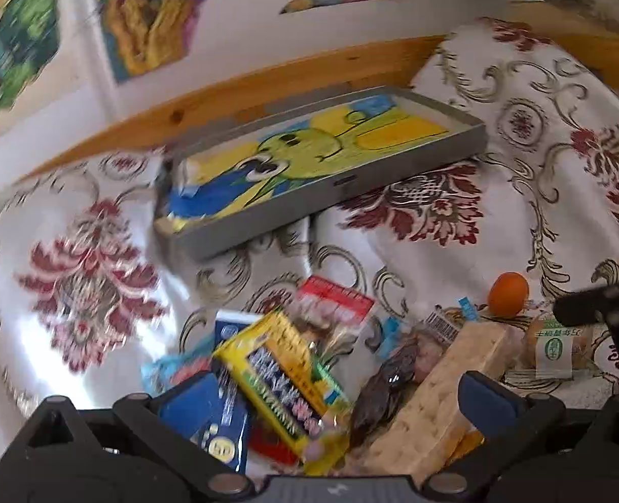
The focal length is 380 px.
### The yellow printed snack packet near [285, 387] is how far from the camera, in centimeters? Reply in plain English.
Maybe 23.2 cm.

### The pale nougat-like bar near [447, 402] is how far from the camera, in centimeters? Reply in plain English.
Maybe 18.9 cm.

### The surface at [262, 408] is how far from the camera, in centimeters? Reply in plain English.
Maybe 22.6 cm.

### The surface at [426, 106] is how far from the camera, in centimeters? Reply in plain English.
Maybe 48.7 cm.

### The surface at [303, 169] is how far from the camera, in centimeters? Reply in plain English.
Maybe 45.4 cm.

